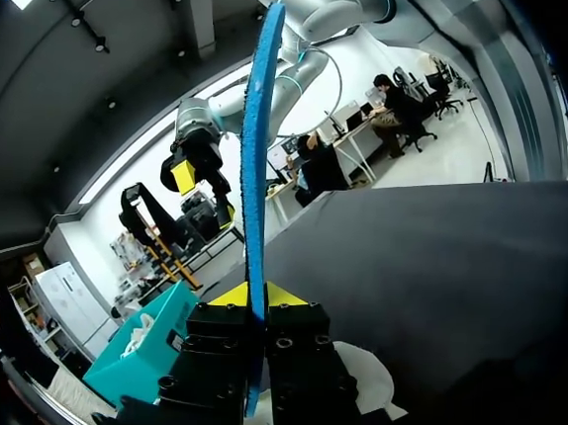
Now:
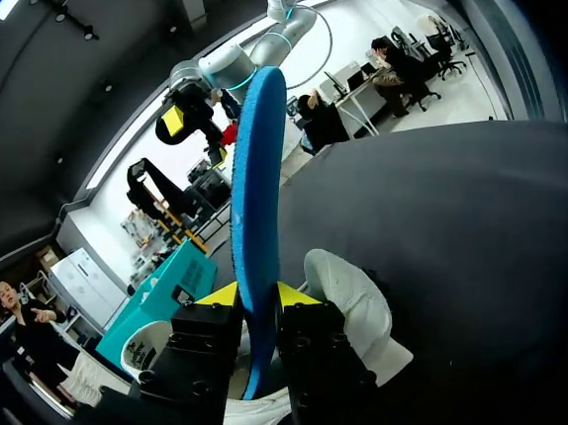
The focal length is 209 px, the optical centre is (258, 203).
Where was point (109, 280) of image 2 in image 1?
[93, 298]
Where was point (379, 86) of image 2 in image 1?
[377, 127]
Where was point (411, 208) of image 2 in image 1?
[413, 273]
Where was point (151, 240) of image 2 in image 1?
[139, 265]
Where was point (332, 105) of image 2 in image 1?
[331, 145]
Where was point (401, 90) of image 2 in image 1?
[398, 130]
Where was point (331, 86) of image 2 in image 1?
[330, 126]
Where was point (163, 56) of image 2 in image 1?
[169, 80]
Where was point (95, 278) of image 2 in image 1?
[79, 294]
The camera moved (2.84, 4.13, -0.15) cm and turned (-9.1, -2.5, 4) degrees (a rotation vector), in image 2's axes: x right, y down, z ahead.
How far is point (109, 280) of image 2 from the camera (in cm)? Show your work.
Same point in image 1: (93, 298)
Lens distortion: too large to triangulate
Depth by eye ≈ 248.9 cm
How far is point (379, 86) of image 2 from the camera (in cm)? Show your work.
Same point in image 1: (377, 127)
Lens distortion: too large to triangulate
Depth by eye ≈ 233.8 cm
